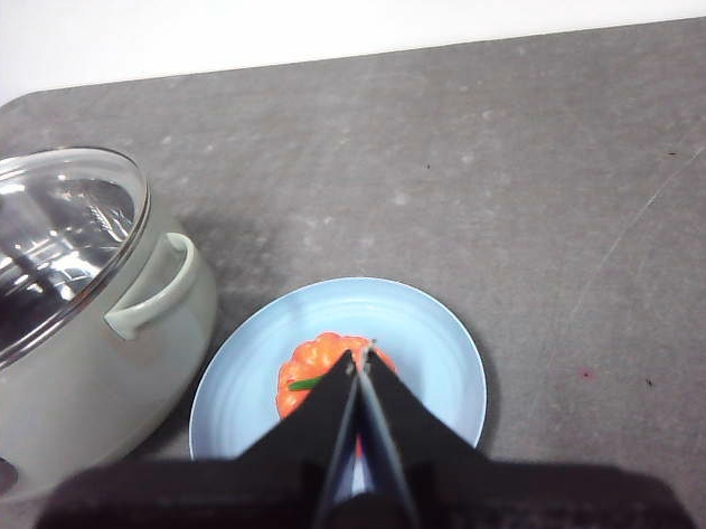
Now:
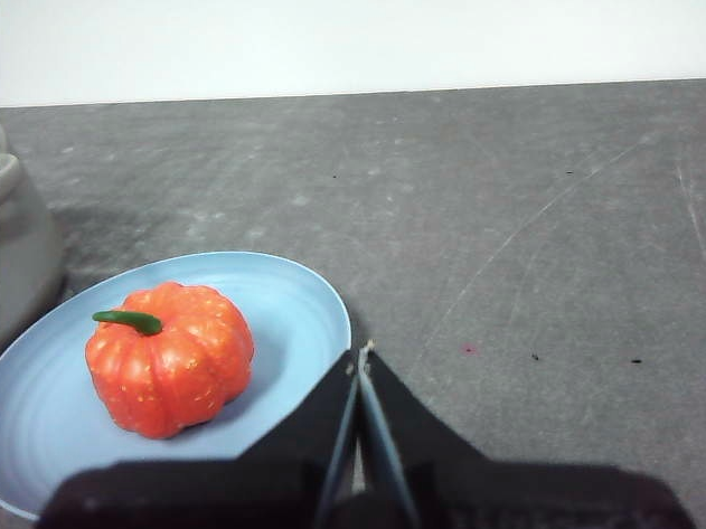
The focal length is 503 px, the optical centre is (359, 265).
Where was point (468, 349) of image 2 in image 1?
[585, 373]
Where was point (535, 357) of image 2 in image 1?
[649, 382]
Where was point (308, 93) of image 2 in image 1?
[382, 49]
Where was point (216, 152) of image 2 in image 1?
[307, 138]
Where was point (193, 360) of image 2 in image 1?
hidden
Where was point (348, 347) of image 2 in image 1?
[482, 382]
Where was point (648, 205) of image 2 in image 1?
out of view
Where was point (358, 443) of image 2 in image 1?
on the gripper
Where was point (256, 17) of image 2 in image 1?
out of view
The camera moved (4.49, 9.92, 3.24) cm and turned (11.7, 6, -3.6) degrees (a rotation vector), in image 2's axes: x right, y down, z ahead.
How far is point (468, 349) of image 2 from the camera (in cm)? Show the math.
In image 1: (585, 373)
Lens distortion: small
Without the rotation = (585, 373) rotated by (-11.7, -6, 3.6) degrees = (527, 493)
Parallax in y = 493 - 349 = 144 px
Pixels from centre = 493 - 265 = 228 px
Depth = (focal length * move down - pixels from centre * move ahead) / parallax = (503 * 9.92 - 228 * 3.24) / 144 = (4989.76 - 738.72) / 144 = 4251.04 / 144 = 29.5 cm
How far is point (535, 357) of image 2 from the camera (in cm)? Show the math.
In image 1: (649, 382)
Lens distortion: small
Without the rotation = (649, 382) rotated by (-11.7, -6, 3.6) degrees = (590, 505)
Parallax in y = 505 - 357 = 148 px
Pixels from centre = 505 - 265 = 240 px
Depth = (focal length * move down - pixels from centre * move ahead) / parallax = (503 * 9.92 - 240 * 3.24) / 148 = (4989.76 - 777.6) / 148 = 4212.16 / 148 = 28.5 cm
